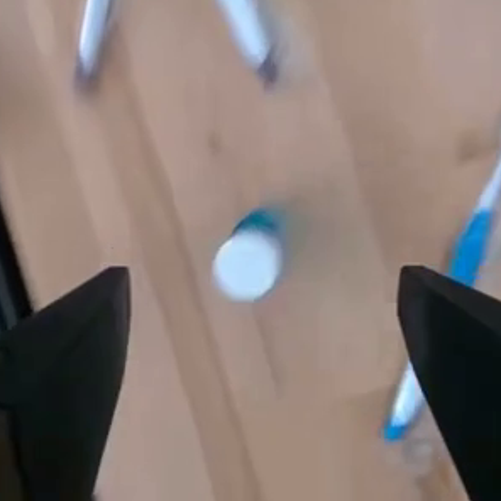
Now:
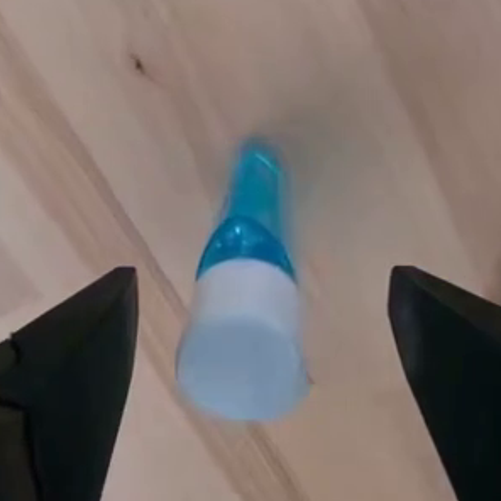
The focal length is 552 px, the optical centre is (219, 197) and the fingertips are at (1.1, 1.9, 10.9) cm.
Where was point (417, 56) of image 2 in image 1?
[376, 172]
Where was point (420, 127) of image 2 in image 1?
[373, 214]
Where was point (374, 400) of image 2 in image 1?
[328, 408]
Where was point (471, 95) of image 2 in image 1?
[405, 200]
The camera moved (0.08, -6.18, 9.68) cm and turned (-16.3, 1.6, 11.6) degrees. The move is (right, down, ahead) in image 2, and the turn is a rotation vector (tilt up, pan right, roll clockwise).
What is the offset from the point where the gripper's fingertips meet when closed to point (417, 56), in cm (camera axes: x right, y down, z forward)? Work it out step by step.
Same point in image 1: (376, 172)
Lens distortion: small
Without the rotation = (376, 172) rotated by (16.3, -1.6, -11.6) degrees = (344, -22)
Shift in y = -22 − 56 = -78 px
Pixels from centre = -22 − 197 = -219 px
Depth = (focal length × move down − pixels from centre × move ahead) ÷ shift = (552 × (-6.18) − (-219) × 9.68) ÷ (-78) = (-3411.36 − (-2119.92)) ÷ (-78) = -1291.44 ÷ (-78) = 16.6 cm
Right of the camera = (x − centre x) × depth ÷ focal length = (417 − 219) × 16.6 ÷ 552 = 6.0 cm
Down from the camera = (y − centre y) × depth ÷ focal length = (56 − 197) × 16.6 ÷ 552 = -4.2 cm
Offset = (right, down, depth) − fingertips = (6.0, -4.2, 16.6) − (1.1, 1.9, 10.9) = (4.9, -6.1, 5.7) cm
Would closing now pinch that exact spot? no
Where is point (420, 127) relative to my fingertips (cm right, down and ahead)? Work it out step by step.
Same point in image 1: (373, 214)
Lens distortion: small
Without the rotation = (373, 214) rotated by (16.3, -1.6, -11.6) degrees = (346, 24)
Shift in y = 24 − 127 = -103 px
Pixels from centre = 24 − 197 = -173 px
Depth = (focal length × move down − pixels from centre × move ahead) ÷ shift = (552 × (-6.18) − (-173) × 9.68) ÷ (-103) = (-3411.36 − (-1674.64)) ÷ (-103) = -1736.72 ÷ (-103) = 16.9 cm
Right of the camera = (x − centre x) × depth ÷ focal length = (420 − 219) × 16.9 ÷ 552 = 6.2 cm
Down from the camera = (y − centre y) × depth ÷ focal length = (127 − 197) × 16.9 ÷ 552 = -2.1 cm
Offset = (right, down, depth) − fingertips = (6.2, -2.1, 16.9) − (1.1, 1.9, 10.9) = (5.1, -4.0, 6.0) cm
Would closing now pinch that exact spot? no
